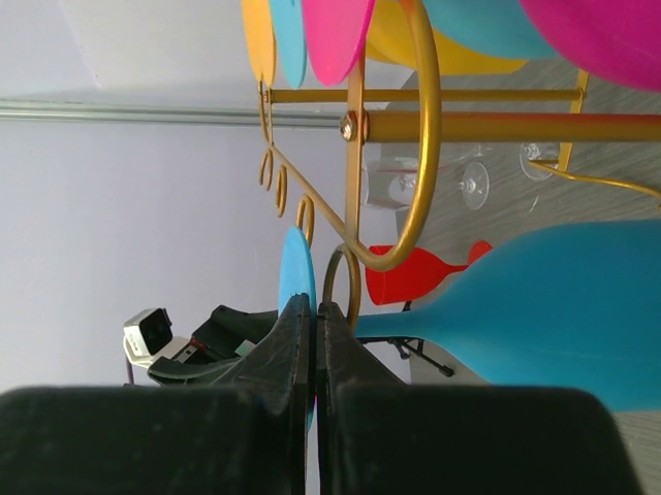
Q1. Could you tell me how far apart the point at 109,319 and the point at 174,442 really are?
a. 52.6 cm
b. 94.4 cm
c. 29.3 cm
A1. b.

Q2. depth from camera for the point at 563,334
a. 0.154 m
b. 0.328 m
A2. a.

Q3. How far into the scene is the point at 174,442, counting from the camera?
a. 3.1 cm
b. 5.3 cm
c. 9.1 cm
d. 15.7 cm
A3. a.

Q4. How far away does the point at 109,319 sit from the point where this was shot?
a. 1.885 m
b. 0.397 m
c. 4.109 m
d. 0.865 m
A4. d.

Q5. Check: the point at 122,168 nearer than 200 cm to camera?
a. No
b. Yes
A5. b.

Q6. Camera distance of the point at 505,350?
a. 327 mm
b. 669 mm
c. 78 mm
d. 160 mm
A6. d.

